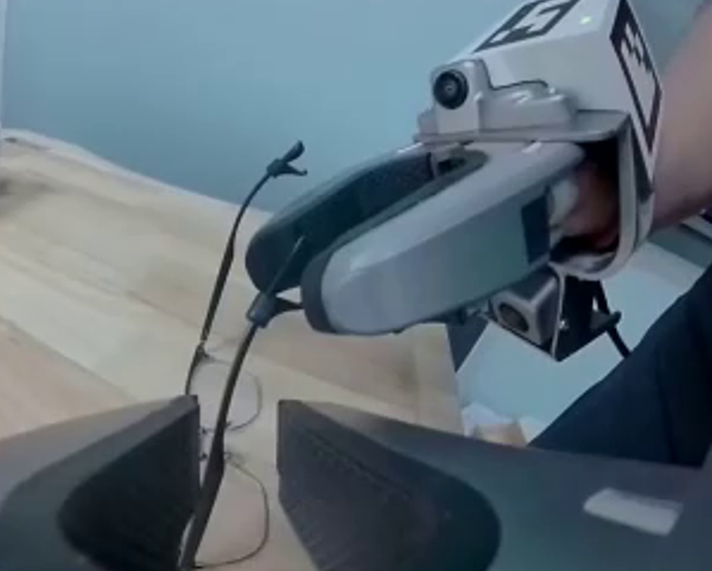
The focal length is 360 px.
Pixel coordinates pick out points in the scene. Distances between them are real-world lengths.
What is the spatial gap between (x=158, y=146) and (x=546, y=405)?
51.22 inches

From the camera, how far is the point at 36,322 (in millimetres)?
191

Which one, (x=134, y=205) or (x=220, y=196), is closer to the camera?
(x=134, y=205)

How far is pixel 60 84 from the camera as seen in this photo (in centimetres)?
71.9

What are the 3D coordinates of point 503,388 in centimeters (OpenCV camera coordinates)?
(40.1, 27.8, 99.8)

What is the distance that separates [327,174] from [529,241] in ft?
2.586

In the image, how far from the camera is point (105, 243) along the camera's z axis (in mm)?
296

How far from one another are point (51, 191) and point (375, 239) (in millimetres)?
459

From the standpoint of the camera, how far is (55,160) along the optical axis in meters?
0.406

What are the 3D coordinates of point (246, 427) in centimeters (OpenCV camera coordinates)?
(-6.4, 9.1, 21.4)

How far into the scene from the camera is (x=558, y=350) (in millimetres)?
163

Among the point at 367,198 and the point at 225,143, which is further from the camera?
the point at 225,143

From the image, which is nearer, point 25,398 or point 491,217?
point 491,217

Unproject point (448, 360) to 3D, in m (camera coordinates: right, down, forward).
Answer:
(0.086, 0.069, 0.345)

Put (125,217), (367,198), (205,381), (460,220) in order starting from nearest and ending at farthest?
(460,220) < (367,198) < (205,381) < (125,217)

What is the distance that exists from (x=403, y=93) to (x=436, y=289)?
0.782 metres

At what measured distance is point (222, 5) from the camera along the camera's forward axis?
0.646m

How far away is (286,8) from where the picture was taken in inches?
25.85

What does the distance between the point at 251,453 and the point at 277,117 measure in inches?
30.54

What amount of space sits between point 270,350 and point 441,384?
147 millimetres

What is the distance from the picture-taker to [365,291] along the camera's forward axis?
0.094 m

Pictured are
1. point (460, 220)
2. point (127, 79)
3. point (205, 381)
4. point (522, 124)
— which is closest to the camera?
point (460, 220)

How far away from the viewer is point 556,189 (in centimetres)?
11.6
